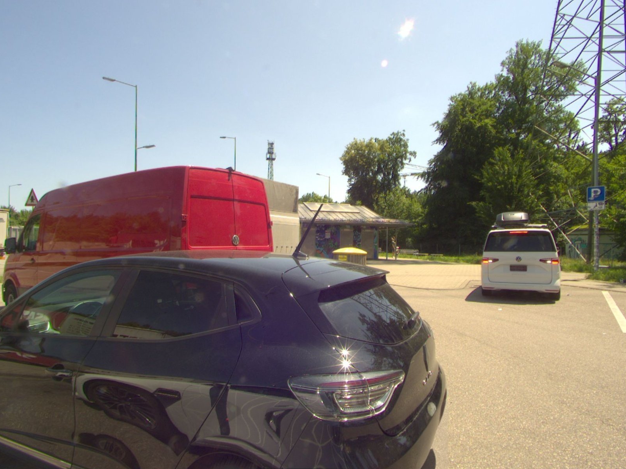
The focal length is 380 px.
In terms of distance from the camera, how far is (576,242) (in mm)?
38398

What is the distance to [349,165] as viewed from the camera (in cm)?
6468

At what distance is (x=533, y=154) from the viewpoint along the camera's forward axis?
50.9m

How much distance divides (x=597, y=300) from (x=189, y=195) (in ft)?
35.3

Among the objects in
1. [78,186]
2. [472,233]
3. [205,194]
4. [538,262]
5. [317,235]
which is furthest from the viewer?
[472,233]

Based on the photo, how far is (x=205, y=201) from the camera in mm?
5152

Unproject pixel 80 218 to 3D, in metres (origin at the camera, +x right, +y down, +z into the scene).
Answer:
(-3.89, -0.26, 6.31)

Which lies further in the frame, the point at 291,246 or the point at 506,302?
the point at 506,302

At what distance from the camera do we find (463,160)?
5320 cm

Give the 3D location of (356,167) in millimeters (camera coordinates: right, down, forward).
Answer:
(6949, -10415, 62753)

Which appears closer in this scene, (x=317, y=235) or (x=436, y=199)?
(x=317, y=235)

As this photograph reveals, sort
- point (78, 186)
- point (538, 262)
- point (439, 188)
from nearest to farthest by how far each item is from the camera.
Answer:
point (78, 186), point (538, 262), point (439, 188)

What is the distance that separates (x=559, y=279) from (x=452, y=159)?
43.6 m

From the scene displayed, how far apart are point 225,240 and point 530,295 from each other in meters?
9.97

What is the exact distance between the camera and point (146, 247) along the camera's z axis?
5192mm

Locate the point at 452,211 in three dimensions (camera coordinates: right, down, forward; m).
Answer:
(18.62, -3.00, 52.23)

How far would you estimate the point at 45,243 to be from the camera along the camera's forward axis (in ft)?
23.0

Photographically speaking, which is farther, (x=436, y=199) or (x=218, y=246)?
(x=436, y=199)

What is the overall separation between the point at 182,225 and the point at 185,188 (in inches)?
18.4

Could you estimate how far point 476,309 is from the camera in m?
8.95

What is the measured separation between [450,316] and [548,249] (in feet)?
12.0

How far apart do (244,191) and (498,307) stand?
681 cm

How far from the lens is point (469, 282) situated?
599 inches
